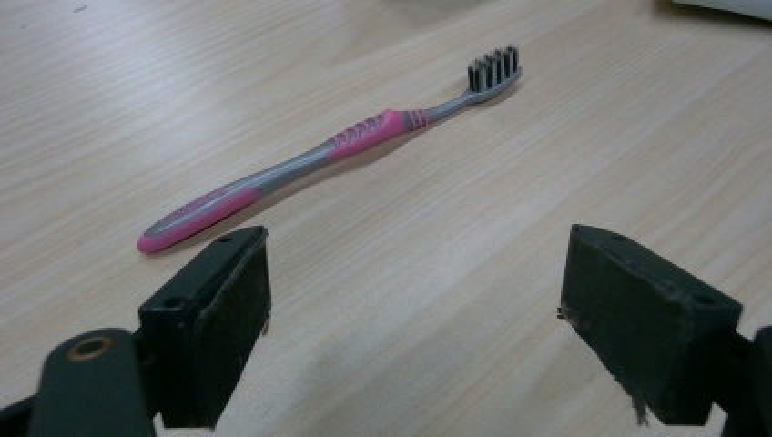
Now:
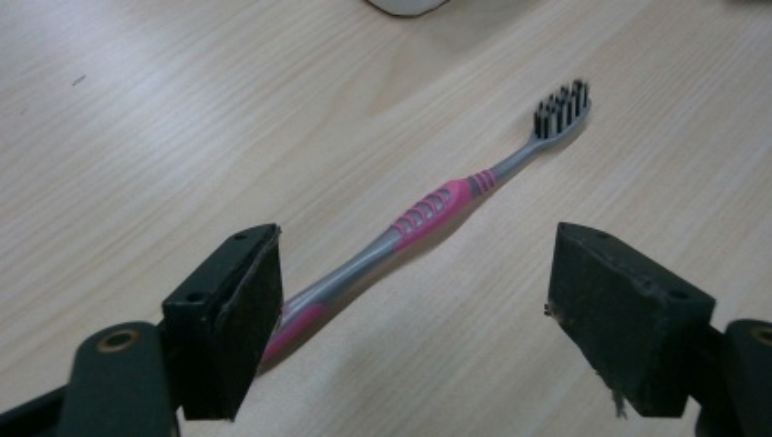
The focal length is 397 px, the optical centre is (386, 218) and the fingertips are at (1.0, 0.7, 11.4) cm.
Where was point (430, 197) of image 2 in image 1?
[368, 120]
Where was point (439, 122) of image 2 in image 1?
[392, 74]
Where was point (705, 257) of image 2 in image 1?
[592, 196]
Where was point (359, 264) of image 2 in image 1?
[296, 164]
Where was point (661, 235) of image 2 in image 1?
[560, 176]
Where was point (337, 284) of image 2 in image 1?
[274, 177]
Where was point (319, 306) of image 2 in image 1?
[255, 191]
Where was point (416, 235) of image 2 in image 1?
[348, 148]
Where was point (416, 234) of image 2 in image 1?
[349, 147]
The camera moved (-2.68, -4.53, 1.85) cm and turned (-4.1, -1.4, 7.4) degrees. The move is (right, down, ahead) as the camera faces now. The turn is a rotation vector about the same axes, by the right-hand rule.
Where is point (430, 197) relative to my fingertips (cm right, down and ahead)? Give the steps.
In image 1: (368, 120)
Lens distortion: small
Corrected for the turn = (368, 120) rotated by (4.1, 1.4, -7.4) degrees = (363, 92)
Shift in y = 92 - 197 = -105 px
Pixels from centre = 92 - 218 = -126 px
Depth = (focal length * move down - pixels from centre * move ahead) / shift = (397 * (-4.53) - (-126) * 1.85) / (-105) = (-1798.41 - (-233.1)) / (-105) = -1565.31 / (-105) = 14.9 cm
Right of the camera = (x - centre x) * depth / focal length = (430 - 386) * 14.9 / 397 = 1.7 cm
Down from the camera = (y - centre y) * depth / focal length = (197 - 218) * 14.9 / 397 = -0.8 cm
Offset = (right, down, depth) - fingertips = (1.7, -0.8, 14.9) - (1.0, 0.7, 11.4) = (0.7, -1.5, 3.5) cm
If I closed now, would that point be between the fingertips? no
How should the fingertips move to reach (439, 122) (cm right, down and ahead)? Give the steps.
In image 1: (392, 74)
Lens distortion: small
Corrected for the turn = (392, 74) rotated by (4.1, 1.4, -7.4) degrees = (381, 41)
Shift in y = 41 - 122 = -81 px
Pixels from centre = 41 - 218 = -177 px
Depth = (focal length * move down - pixels from centre * move ahead) / shift = (397 * (-4.53) - (-177) * 1.85) / (-81) = (-1798.41 - (-327.45)) / (-81) = -1470.96 / (-81) = 18.2 cm
Right of the camera = (x - centre x) * depth / focal length = (439 - 386) * 18.2 / 397 = 2.4 cm
Down from the camera = (y - centre y) * depth / focal length = (122 - 218) * 18.2 / 397 = -4.4 cm
Offset = (right, down, depth) - fingertips = (2.4, -4.4, 18.2) - (1.0, 0.7, 11.4) = (1.4, -5.1, 6.8) cm
If I closed now, would that point be between the fingertips? no
